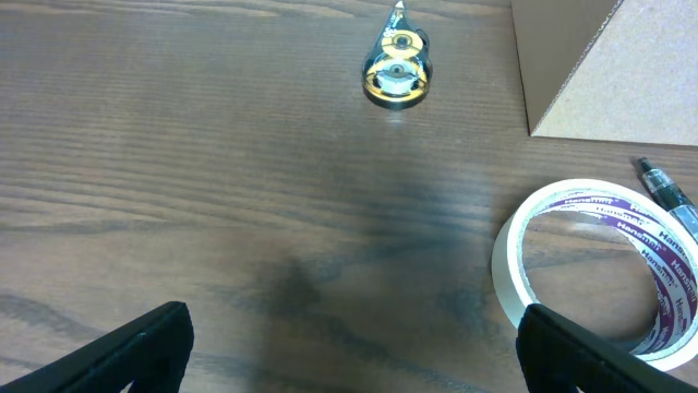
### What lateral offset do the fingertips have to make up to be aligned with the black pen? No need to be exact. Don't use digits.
Right eighteen centimetres

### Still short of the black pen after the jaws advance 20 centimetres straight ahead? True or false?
False

